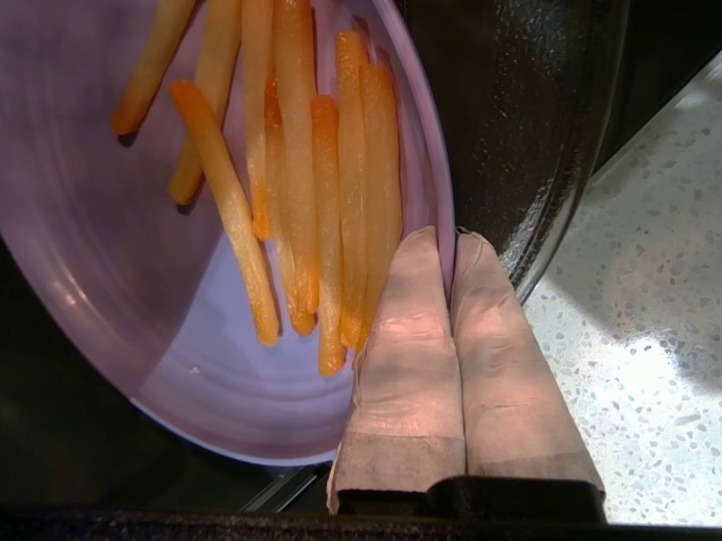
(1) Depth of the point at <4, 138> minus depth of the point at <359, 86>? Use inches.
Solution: 2.0 inches
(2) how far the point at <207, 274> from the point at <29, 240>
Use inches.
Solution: 2.7 inches
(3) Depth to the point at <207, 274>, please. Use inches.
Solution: 7.6 inches
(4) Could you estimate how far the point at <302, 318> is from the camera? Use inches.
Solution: 6.3 inches
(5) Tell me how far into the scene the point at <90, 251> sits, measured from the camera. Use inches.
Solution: 7.9 inches
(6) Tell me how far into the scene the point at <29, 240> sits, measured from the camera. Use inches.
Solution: 7.6 inches
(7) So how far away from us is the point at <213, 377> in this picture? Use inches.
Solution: 7.4 inches
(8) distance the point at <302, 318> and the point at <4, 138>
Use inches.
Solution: 5.1 inches
